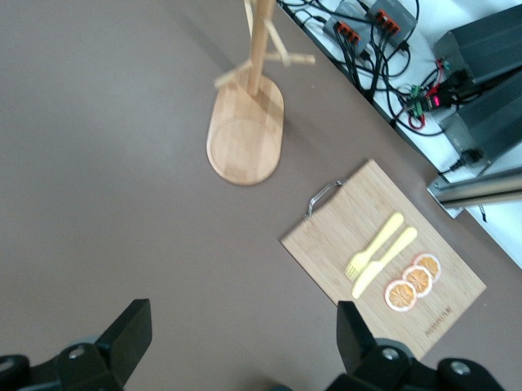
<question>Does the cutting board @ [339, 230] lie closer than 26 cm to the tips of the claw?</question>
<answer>No</answer>
